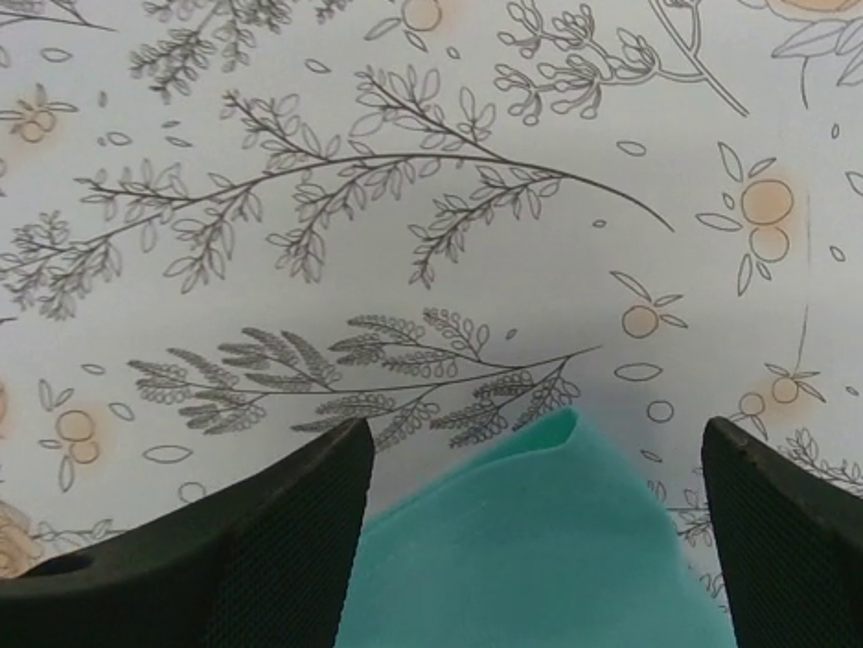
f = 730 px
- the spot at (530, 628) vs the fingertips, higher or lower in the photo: Lower.
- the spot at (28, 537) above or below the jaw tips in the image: Below.
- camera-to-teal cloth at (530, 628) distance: 7.0 inches.
